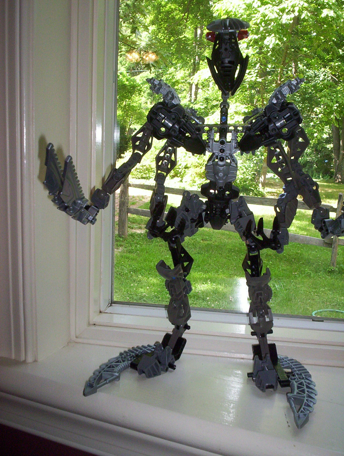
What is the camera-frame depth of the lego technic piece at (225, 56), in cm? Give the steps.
Opposite edges: (228, 18), (225, 95)
Actual size parallel to the image plane ≈ 7.5 cm
Size in the image = √((228 − 225)² + (95 − 18)²) = 77 px
Focal length ≈ 500 px
Distance from the camera = focal length × actual size ÷ size in the image = 500 × 7.5 ÷ 77 = 48.7 cm
